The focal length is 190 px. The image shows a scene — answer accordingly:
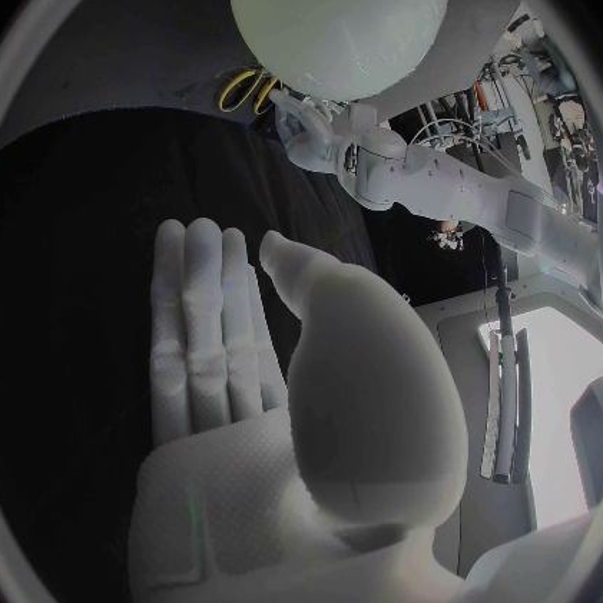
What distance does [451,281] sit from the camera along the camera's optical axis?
87.77 inches

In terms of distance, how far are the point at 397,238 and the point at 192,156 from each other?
2.610 meters

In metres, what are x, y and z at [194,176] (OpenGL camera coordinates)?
(-0.362, 0.345, -0.550)

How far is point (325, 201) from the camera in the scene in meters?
1.470

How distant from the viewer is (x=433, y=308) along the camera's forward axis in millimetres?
2325

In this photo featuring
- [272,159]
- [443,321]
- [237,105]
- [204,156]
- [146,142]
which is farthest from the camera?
[443,321]

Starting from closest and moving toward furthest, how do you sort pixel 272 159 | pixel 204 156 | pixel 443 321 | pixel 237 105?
pixel 237 105
pixel 204 156
pixel 272 159
pixel 443 321

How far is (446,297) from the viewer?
7.640 feet

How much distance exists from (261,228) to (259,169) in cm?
27.7

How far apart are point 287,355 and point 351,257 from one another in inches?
48.61

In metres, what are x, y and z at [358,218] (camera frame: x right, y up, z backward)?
(0.725, 0.847, -2.319)

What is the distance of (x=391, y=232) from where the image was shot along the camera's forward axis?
250.2 cm

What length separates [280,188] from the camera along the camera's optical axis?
97.0cm

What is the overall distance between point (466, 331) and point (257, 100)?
243.0cm

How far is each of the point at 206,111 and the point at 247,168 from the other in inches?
22.47

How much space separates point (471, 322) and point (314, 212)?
2.036m

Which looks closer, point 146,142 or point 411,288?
point 146,142

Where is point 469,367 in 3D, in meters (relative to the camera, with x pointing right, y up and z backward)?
(1.563, -0.465, -1.359)

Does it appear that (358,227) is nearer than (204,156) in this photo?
No

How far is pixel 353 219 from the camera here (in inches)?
81.25

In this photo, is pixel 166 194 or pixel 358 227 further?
pixel 358 227

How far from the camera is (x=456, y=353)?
1.570 metres

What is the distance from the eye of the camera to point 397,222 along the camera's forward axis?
2421 mm
